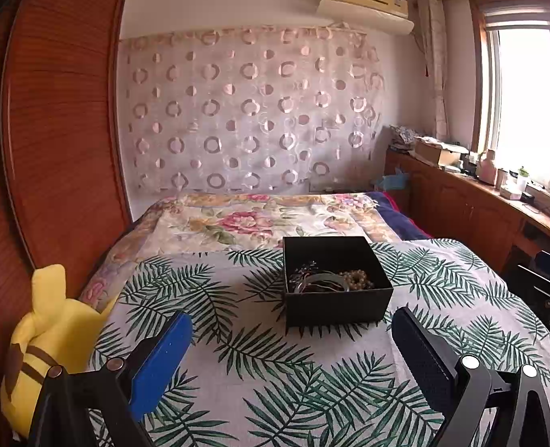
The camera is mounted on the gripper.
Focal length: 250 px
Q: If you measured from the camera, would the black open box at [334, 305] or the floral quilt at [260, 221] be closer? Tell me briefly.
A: I'd say the black open box.
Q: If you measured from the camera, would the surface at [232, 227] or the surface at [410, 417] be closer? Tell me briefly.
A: I'd say the surface at [410, 417].
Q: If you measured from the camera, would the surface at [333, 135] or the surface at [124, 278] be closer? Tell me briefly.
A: I'd say the surface at [124, 278].
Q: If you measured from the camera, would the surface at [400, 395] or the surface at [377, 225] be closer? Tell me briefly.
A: I'd say the surface at [400, 395].
